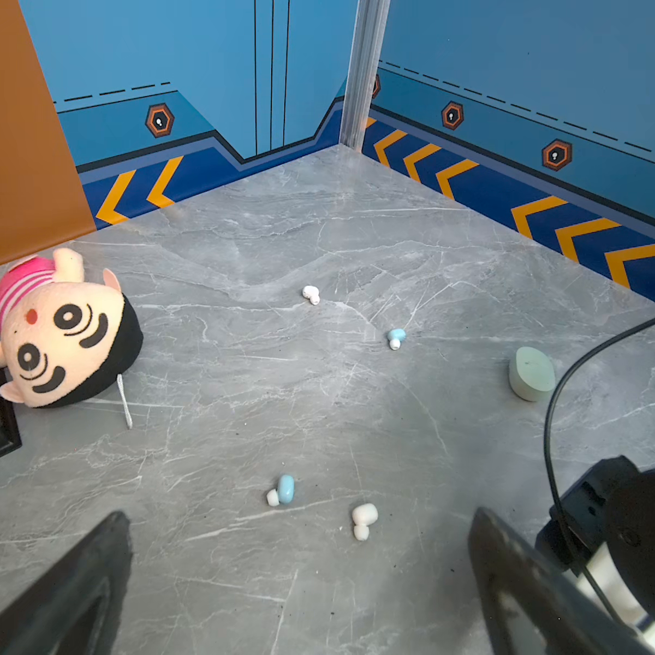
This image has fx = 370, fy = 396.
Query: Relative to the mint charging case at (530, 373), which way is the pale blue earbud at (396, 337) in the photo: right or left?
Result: Left.
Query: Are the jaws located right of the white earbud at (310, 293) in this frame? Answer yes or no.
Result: No.
